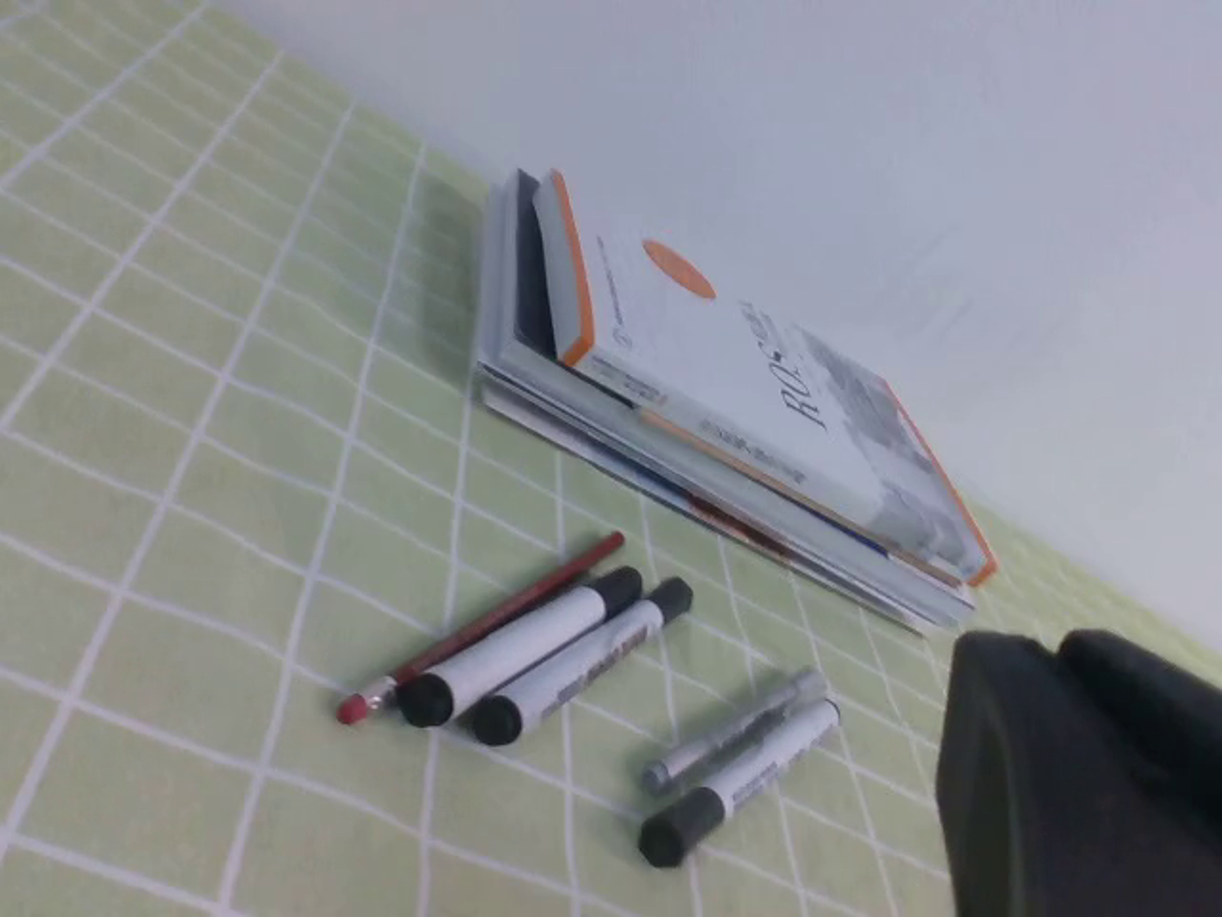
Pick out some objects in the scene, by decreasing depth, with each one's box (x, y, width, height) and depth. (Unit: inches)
1. white book: [535, 172, 460, 413], 21.9 in
2. white book: [481, 374, 453, 260], 20.1 in
3. gray pen: [642, 669, 185, 126], 14.7 in
4. black and white marker: [474, 577, 219, 168], 13.8 in
5. black and white marker: [638, 699, 202, 168], 13.7 in
6. black and white marker: [395, 567, 247, 161], 13.0 in
7. red pencil: [336, 531, 288, 193], 12.5 in

